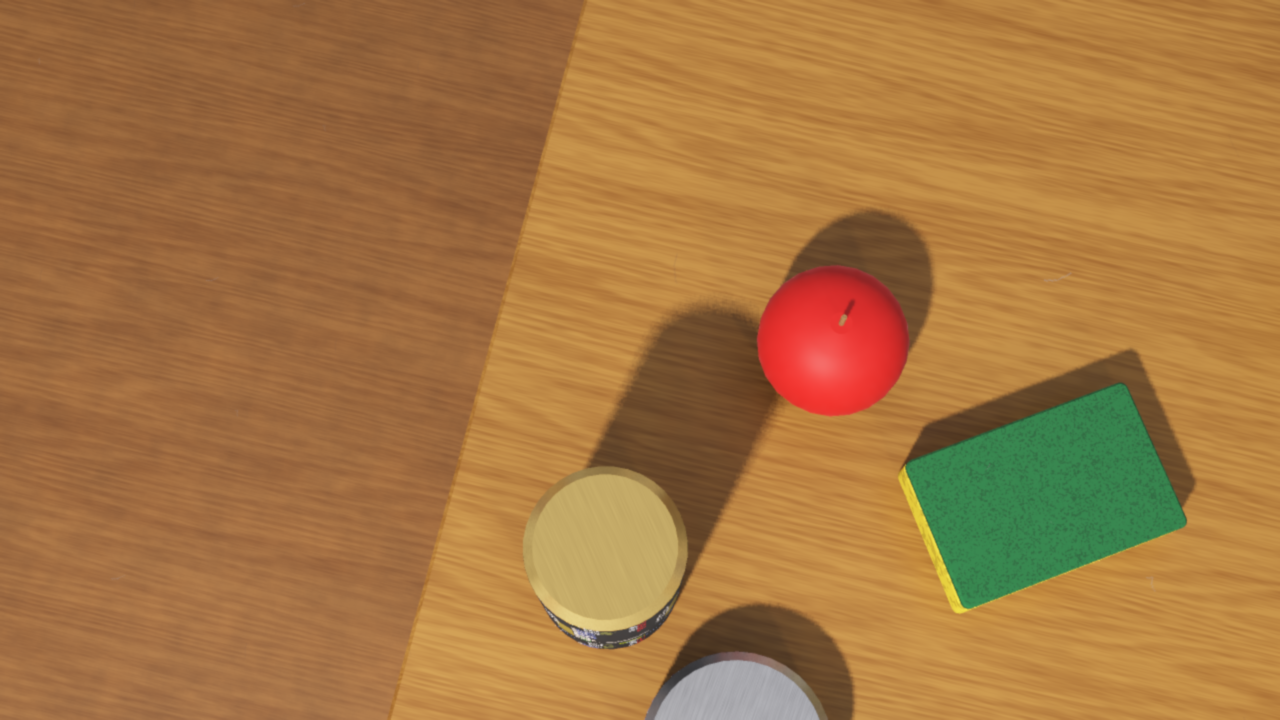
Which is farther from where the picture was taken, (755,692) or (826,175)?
(826,175)

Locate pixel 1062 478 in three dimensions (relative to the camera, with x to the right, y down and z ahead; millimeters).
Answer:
(194, 54, 765)

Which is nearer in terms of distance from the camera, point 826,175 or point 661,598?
point 661,598

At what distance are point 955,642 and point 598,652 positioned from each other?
0.166 metres

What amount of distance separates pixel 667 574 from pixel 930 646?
17.6 cm

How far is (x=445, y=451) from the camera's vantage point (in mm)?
1647

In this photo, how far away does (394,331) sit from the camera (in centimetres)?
167.5

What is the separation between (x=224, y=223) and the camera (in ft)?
5.579

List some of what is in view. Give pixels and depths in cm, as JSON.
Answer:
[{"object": "sponge", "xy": [1040, 497], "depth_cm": 76.3}]

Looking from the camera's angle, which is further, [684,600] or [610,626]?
[684,600]

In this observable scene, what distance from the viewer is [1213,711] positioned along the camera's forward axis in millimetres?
769

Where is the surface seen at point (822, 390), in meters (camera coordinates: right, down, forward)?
(0.082, 0.014, 0.750)

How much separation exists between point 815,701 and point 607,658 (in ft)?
0.329

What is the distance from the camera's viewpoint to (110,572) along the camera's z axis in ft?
5.308

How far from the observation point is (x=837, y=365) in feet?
2.439

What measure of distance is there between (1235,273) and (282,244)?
43.24 inches

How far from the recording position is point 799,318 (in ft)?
2.455

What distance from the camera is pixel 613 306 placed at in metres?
0.812
